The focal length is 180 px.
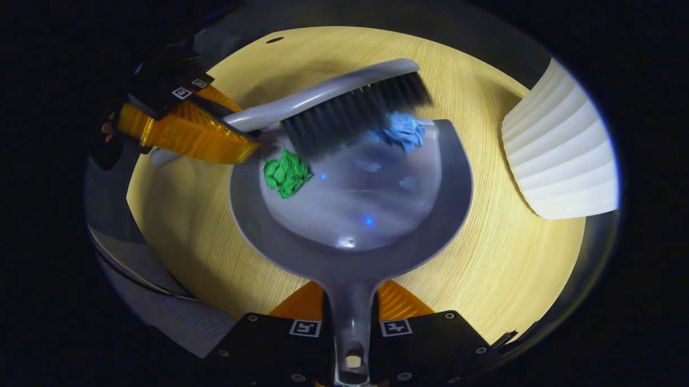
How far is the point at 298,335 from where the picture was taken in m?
0.054

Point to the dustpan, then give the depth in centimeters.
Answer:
(352, 215), 16.5 centimeters

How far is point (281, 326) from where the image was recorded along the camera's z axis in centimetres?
5.9

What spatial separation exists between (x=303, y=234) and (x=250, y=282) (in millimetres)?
105

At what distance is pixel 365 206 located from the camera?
16.7 centimetres

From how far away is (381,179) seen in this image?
6.72 inches

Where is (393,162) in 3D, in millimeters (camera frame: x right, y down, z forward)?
(47, -34, 172)

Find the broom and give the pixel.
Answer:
(323, 100)

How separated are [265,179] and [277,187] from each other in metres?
0.016

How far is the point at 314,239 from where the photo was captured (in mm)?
161

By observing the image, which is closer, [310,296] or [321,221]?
[310,296]

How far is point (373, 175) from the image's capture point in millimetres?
172

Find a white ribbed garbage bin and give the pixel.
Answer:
(560, 159)

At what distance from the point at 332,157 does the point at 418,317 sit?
0.159 meters

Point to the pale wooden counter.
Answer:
(492, 271)

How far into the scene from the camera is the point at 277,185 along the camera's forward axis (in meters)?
0.168

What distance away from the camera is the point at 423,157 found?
171 mm

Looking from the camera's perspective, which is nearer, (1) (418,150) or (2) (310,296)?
(2) (310,296)

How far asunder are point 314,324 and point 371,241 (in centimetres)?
10.4

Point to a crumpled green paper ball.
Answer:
(286, 173)

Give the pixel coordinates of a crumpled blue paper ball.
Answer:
[404,130]

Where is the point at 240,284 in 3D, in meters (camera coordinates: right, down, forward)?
(-0.128, 0.123, 0.172)
